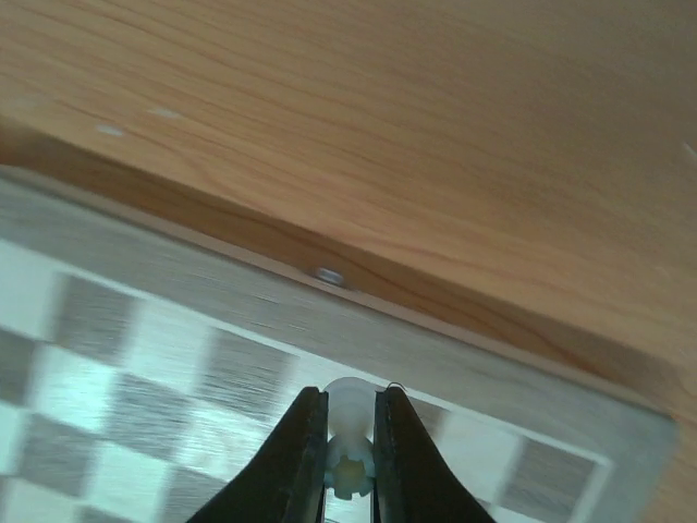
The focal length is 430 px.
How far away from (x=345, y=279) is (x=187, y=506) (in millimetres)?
111

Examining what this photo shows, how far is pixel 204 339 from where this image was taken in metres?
0.159

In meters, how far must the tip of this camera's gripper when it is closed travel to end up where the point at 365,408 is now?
0.004

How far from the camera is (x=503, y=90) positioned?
165mm

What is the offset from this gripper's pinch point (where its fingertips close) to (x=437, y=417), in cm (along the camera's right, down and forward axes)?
(3.2, 2.5, 6.4)

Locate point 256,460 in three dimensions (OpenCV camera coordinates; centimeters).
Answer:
(-1.4, 2.9, 6.2)

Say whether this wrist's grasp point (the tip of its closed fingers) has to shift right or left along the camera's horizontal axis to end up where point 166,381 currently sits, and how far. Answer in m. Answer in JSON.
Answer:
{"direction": "left", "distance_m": 0.071}

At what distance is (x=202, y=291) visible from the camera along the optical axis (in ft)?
0.514

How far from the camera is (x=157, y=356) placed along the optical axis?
16.1 centimetres

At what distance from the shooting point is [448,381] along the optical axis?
0.157 meters

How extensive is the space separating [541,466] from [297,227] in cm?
13.2

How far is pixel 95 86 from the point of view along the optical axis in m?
0.172

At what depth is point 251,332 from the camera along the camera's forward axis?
15.8cm

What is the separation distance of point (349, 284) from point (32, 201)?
4.83 inches

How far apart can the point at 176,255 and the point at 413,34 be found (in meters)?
0.123

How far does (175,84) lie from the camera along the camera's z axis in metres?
0.170

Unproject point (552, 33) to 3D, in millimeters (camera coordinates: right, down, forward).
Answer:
(78, -87, 161)

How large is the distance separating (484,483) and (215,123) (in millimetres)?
176

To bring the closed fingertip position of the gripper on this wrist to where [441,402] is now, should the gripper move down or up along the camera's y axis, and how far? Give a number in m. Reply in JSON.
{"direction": "down", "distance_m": 0.019}

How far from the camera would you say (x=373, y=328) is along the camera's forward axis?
156mm

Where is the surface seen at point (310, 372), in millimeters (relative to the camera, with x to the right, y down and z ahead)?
(-14, 41, 159)

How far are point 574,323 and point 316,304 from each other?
108 millimetres
